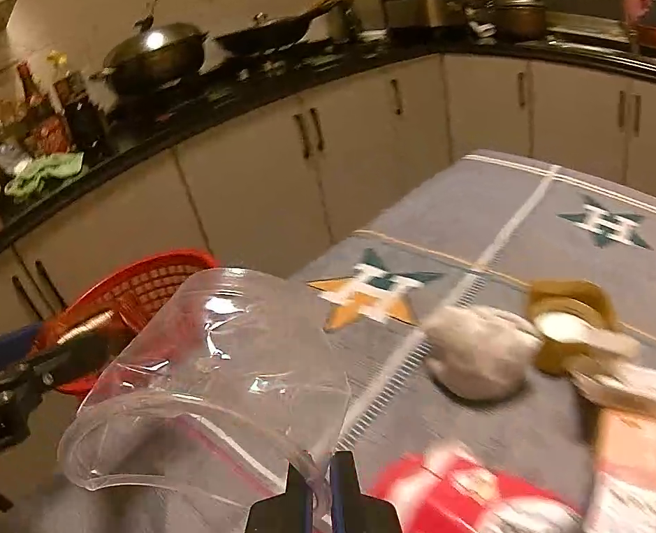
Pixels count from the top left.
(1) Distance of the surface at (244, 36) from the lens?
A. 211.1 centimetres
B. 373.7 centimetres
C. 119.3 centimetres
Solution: C
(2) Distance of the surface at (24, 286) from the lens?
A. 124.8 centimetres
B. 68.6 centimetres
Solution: B
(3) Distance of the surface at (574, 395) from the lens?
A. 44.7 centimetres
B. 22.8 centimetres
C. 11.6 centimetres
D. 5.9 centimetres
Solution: B
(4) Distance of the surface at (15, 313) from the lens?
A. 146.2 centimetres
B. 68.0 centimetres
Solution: B
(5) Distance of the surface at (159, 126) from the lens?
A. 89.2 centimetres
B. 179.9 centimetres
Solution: A
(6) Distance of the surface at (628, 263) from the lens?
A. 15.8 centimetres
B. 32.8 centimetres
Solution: B
